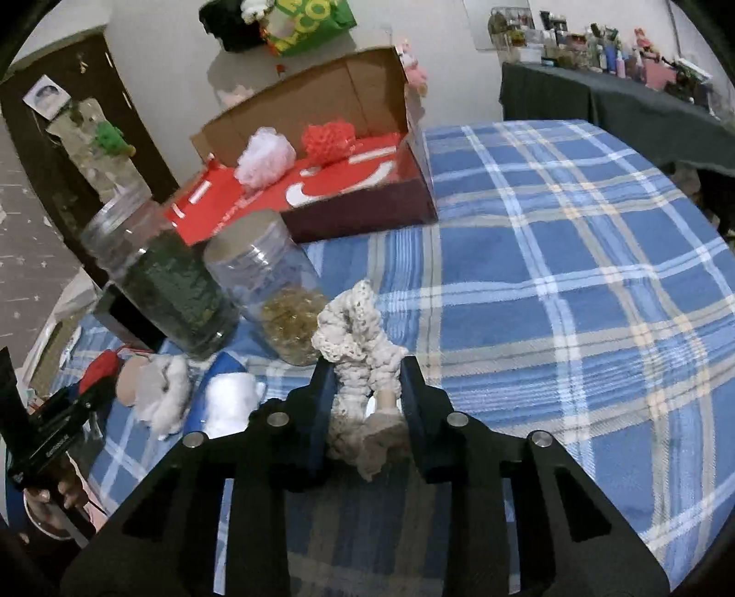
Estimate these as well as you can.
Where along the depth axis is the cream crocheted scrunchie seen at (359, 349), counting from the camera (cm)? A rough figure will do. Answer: 11cm
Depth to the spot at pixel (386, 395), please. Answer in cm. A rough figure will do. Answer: 11cm
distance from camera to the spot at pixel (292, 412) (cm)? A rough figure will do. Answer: 8cm
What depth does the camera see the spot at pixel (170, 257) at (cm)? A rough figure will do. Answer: 14cm
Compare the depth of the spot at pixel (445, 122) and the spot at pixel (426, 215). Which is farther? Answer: the spot at pixel (445, 122)
